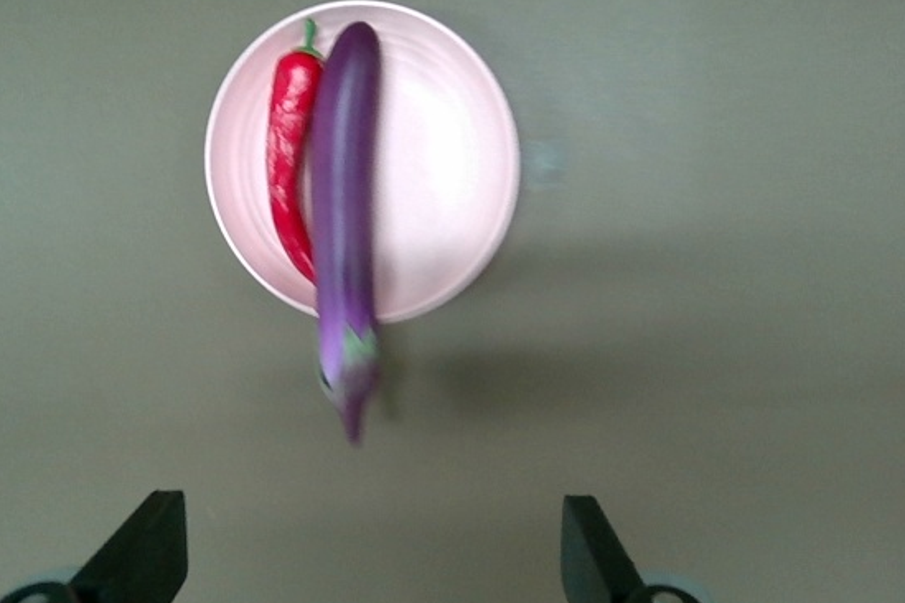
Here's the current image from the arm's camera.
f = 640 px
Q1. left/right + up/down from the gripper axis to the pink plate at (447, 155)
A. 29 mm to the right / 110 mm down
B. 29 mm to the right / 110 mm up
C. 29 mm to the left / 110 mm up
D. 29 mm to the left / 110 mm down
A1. B. 29 mm to the right / 110 mm up

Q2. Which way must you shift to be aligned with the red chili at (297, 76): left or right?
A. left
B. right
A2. A. left

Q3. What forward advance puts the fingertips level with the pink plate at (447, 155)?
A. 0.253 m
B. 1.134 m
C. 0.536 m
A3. A. 0.253 m

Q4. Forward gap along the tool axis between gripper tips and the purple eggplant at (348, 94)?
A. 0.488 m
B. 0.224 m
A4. B. 0.224 m

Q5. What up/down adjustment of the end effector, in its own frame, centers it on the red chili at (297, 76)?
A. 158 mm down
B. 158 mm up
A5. B. 158 mm up

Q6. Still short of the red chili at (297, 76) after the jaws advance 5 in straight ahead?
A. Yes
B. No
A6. A. Yes

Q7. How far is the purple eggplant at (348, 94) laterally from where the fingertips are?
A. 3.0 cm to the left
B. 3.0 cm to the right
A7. A. 3.0 cm to the left

